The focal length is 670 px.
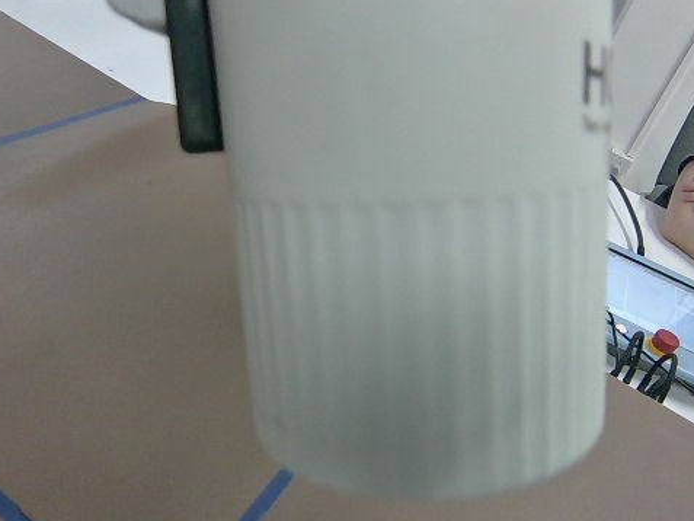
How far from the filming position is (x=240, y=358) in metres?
0.503

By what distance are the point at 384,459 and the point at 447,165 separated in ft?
0.201

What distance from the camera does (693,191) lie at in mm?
1085

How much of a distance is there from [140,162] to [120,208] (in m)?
0.081

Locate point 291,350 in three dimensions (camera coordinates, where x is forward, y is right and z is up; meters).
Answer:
(0.144, -0.012, -0.019)

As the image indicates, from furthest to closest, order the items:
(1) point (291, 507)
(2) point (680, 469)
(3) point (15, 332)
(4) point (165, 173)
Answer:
(4) point (165, 173), (2) point (680, 469), (3) point (15, 332), (1) point (291, 507)

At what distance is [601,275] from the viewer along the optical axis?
0.147 metres

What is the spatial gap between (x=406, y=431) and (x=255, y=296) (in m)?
0.044

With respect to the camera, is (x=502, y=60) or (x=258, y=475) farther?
(x=258, y=475)

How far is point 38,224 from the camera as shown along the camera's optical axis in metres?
0.550

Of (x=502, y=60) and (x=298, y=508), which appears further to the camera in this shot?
(x=298, y=508)

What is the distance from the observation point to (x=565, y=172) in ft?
0.430

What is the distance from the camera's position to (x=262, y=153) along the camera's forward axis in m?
0.135

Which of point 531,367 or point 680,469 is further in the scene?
point 680,469

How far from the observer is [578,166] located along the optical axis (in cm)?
13.3

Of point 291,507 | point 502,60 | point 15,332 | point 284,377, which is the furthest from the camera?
point 15,332

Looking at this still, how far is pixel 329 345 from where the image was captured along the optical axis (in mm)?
138

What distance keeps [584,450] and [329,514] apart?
11.99 inches

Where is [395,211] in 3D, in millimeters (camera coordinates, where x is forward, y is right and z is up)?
(126, 9, 9)

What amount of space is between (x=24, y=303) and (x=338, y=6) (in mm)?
437

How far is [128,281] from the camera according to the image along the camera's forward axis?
20.87 inches

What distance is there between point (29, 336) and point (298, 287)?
0.387 meters

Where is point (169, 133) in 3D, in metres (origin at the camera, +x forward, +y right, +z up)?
(0.714, -0.187, 0.135)
